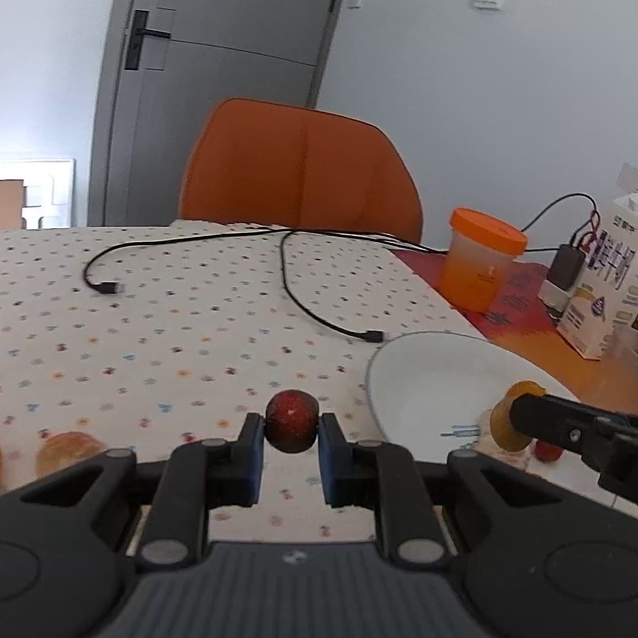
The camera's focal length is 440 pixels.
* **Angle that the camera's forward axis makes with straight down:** 61 deg
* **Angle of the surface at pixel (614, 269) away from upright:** 0 deg
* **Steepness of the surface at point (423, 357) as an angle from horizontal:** 39 deg
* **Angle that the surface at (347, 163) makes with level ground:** 68 deg
